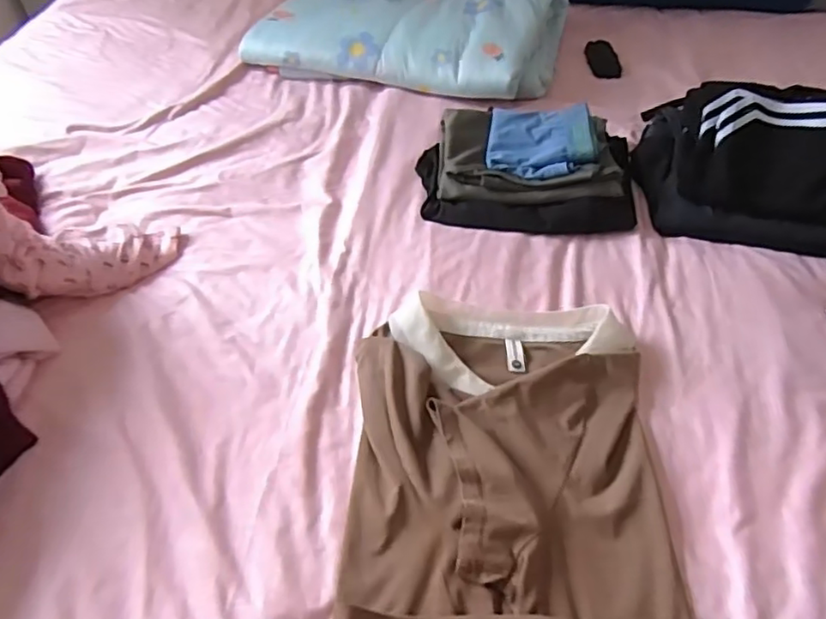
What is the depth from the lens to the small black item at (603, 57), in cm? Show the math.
Edge pixels: (603, 39), (603, 79)
Actual size parallel to the image plane: about 7.4 cm
Size in the image = 79 - 39 = 40 px
Focal length: about 620 px
Distance from the camera = focal length * actual size / size in the image = 620 * 7.4 / 40 = 114.7 cm
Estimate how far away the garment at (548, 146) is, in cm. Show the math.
Edge pixels: (486, 147), (597, 141)
Actual size parallel to the image plane: about 15.2 cm
Size in the image = sqrt((597 - 486)^2 + (147 - 141)^2) = 111 px
Distance from the camera = focal length * actual size / size in the image = 620 * 15.2 / 111 = 84.9 cm
